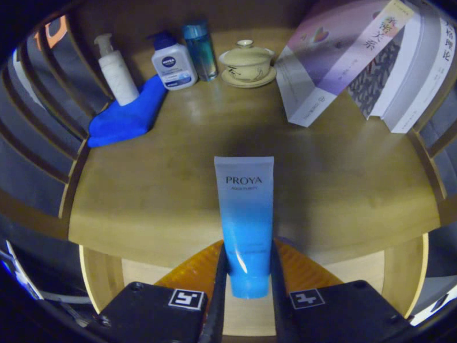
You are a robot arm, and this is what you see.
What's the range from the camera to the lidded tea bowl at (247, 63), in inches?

About 8.3 inches.

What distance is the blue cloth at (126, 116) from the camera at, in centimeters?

Somewhere near 23.3 centimeters.

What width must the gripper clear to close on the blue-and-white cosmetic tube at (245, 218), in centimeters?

Looks like 3.1 centimeters.

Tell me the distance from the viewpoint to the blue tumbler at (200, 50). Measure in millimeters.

Its depth is about 228 millimeters.

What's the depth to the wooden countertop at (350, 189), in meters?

About 0.174 meters.

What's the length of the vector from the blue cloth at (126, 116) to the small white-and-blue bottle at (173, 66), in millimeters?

Straight line: 118 millimeters.

